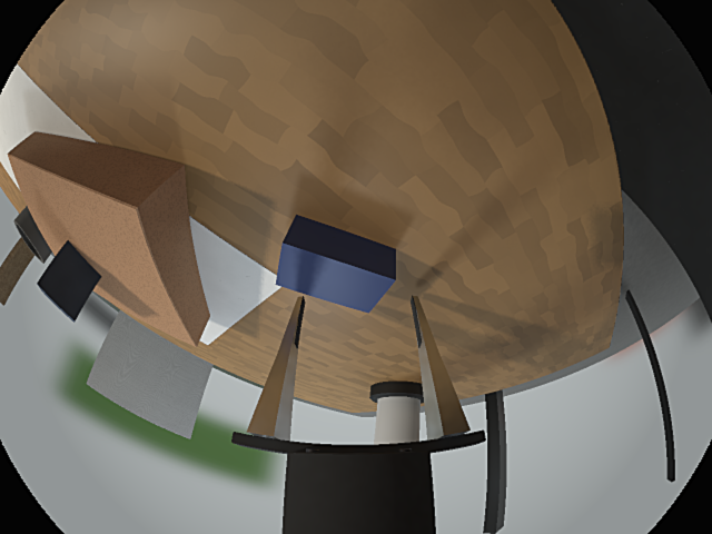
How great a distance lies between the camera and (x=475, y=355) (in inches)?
9.15

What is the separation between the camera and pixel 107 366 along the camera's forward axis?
85.5 centimetres

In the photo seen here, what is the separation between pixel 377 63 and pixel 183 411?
70.84 inches

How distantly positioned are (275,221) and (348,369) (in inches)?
9.09

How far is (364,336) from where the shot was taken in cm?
21.7

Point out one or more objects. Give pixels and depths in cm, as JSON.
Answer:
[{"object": "box", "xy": [118, 225], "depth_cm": 8.4}, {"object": "cube", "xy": [83, 280], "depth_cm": 11.6}, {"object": "block", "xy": [335, 265], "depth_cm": 11.6}]

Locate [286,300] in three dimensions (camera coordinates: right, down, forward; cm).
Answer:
(-5.5, 2.7, 18.7)

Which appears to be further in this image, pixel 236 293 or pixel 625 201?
pixel 625 201

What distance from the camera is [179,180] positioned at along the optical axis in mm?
103

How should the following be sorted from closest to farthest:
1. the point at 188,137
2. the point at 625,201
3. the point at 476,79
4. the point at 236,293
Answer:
the point at 476,79, the point at 188,137, the point at 236,293, the point at 625,201

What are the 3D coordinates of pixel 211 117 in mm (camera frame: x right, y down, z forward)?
(-66, -68, 84)

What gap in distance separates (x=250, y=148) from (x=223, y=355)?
1.187ft

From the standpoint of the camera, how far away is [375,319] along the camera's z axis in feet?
0.632

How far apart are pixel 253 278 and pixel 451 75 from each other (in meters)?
0.171

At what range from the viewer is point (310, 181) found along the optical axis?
0.108 meters

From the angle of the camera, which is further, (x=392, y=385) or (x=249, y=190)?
(x=392, y=385)

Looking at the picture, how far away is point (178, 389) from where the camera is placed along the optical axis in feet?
3.759

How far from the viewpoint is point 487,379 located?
29.9cm
